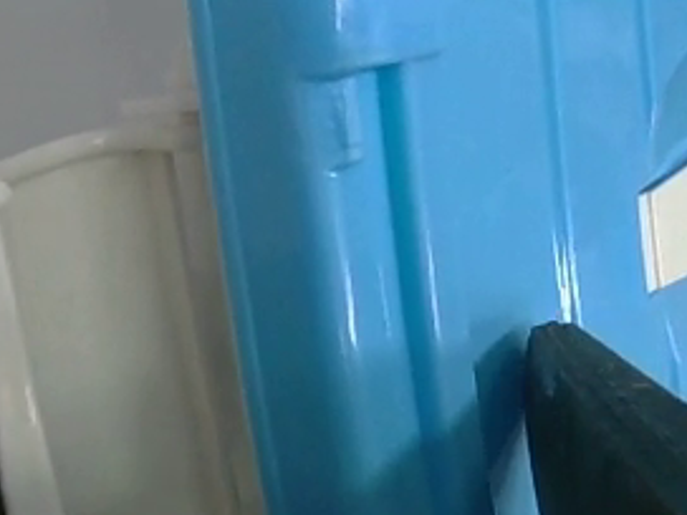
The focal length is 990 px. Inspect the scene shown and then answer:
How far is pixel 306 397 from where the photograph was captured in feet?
0.35

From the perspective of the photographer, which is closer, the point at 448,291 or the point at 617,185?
the point at 448,291

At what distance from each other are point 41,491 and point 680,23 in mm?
153

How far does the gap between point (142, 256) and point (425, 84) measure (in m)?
0.04

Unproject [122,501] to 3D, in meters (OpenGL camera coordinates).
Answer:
(-0.026, -0.028, -0.117)

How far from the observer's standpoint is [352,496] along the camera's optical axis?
10.9cm

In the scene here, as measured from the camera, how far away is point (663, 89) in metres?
0.19

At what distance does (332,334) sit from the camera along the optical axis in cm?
10.5

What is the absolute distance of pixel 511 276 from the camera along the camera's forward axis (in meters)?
0.13

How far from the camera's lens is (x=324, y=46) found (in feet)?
0.33

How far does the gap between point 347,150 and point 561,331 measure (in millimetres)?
47

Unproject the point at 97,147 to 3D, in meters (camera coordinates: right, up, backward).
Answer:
(-0.028, 0.012, -0.111)

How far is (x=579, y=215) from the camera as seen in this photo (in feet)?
0.51

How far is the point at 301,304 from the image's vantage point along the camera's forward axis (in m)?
0.10

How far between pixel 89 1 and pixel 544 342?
8.1 centimetres

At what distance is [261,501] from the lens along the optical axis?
0.12m

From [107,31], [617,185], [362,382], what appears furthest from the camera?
[617,185]

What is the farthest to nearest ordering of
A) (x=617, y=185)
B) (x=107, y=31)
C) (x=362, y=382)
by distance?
(x=617, y=185) → (x=107, y=31) → (x=362, y=382)

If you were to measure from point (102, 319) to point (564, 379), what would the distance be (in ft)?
0.18

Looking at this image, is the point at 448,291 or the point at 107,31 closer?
the point at 448,291

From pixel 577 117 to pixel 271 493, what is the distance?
7.9 centimetres

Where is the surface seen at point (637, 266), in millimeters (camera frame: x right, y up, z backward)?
(54, -2, -182)

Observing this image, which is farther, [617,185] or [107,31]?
[617,185]
